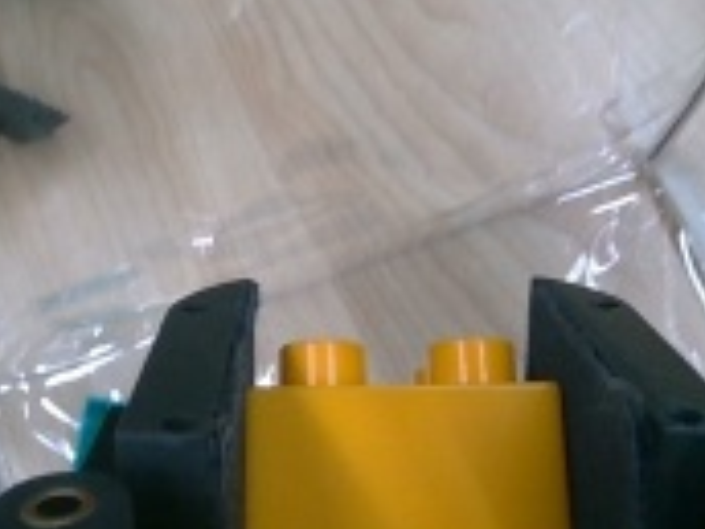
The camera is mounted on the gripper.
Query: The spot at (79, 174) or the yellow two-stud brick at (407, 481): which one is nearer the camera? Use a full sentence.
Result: Between the spot at (79, 174) and the yellow two-stud brick at (407, 481), the one closer to the camera is the yellow two-stud brick at (407, 481).
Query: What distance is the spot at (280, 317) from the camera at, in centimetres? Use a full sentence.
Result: The estimated depth of the spot at (280, 317) from the camera is 28.4 cm.
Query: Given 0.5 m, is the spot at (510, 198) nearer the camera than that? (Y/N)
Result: Y
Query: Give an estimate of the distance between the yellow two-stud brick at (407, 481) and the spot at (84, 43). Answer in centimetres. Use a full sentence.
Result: The Euclidean distance from the yellow two-stud brick at (407, 481) to the spot at (84, 43) measures 27.4 cm.
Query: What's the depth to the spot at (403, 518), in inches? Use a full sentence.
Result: The spot at (403, 518) sits 3.4 in from the camera.
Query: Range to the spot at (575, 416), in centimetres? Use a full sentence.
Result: The spot at (575, 416) has a depth from the camera of 8.7 cm.
